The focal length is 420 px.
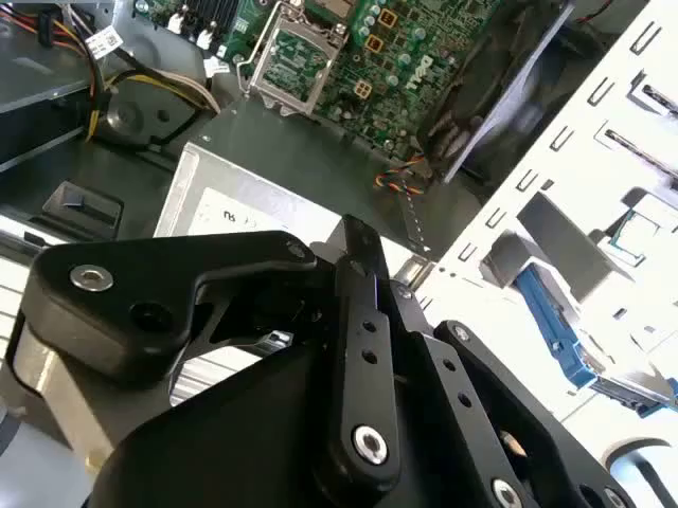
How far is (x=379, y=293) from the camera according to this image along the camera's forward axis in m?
0.122

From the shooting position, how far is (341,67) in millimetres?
309

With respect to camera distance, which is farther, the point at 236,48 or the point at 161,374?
the point at 236,48

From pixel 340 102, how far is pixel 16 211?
221mm

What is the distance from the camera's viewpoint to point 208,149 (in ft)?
0.666

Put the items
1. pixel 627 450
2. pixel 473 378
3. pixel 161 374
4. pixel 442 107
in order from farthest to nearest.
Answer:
pixel 627 450
pixel 442 107
pixel 473 378
pixel 161 374

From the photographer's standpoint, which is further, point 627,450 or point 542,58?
point 627,450

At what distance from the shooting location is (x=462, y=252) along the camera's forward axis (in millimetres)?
211

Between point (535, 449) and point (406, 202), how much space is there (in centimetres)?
21.6

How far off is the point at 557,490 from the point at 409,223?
7.60 inches

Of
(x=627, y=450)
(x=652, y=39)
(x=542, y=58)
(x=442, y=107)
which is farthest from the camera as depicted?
(x=627, y=450)

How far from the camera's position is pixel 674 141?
343 mm

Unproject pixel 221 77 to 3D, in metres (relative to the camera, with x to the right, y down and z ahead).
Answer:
(-0.090, -0.136, 0.323)

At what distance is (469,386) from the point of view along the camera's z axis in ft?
0.282

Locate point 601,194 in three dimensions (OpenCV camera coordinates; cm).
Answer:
(23.4, -5.2, 36.9)

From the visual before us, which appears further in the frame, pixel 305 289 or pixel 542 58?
pixel 542 58

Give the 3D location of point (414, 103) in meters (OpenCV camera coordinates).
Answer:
(0.059, -0.116, 0.323)

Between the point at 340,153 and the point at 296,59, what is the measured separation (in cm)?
7.8

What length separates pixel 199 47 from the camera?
0.294 m

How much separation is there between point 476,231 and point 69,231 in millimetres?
213

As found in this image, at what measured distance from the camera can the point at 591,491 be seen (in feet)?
0.242

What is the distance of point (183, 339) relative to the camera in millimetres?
69

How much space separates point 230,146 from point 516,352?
40.8 cm
